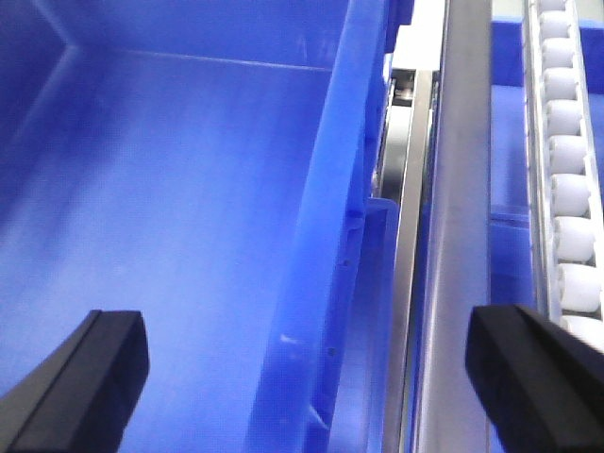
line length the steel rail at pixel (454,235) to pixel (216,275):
16 centimetres
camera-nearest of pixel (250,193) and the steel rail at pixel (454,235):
the steel rail at pixel (454,235)
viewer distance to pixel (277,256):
32 centimetres
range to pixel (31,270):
33 centimetres
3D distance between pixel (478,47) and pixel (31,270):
37 centimetres
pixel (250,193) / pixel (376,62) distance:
16 centimetres
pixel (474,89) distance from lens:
35 centimetres
